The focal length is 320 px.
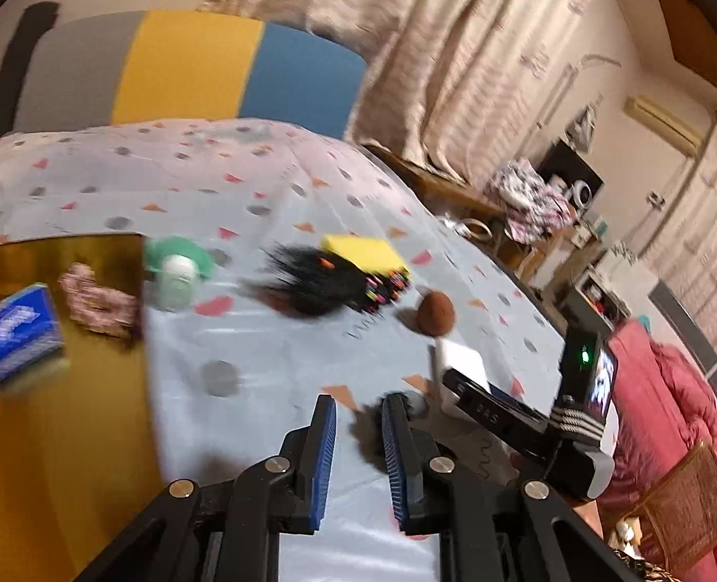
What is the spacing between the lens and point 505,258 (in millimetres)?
2009

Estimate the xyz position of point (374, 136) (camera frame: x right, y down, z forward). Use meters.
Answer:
(0.066, -0.632, 1.175)

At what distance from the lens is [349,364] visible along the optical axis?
27.7 cm

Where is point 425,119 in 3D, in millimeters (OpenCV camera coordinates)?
(261, -682, 1098)

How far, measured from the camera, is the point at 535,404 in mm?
335

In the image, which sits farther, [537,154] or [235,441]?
[537,154]

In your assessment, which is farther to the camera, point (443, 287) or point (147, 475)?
point (443, 287)

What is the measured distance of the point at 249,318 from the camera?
10.39 inches

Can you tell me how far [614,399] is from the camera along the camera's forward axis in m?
0.706

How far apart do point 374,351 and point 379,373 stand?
2.6 centimetres

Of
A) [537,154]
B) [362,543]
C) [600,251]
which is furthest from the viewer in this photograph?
[600,251]

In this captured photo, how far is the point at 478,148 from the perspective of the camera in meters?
1.346

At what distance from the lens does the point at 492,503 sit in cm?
5.6

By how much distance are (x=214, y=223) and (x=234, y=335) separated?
18.7cm

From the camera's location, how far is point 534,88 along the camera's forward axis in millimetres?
1223

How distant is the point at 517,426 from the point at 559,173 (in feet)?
8.123

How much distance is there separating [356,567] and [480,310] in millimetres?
359

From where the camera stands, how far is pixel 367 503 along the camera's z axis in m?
0.174

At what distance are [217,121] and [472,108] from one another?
1.033 metres

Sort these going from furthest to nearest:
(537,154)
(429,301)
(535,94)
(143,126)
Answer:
(537,154) → (535,94) → (143,126) → (429,301)

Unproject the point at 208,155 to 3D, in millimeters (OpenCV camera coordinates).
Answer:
(-307, -287, 558)

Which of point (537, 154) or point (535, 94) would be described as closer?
point (535, 94)

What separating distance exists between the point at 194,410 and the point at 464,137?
4.700 ft
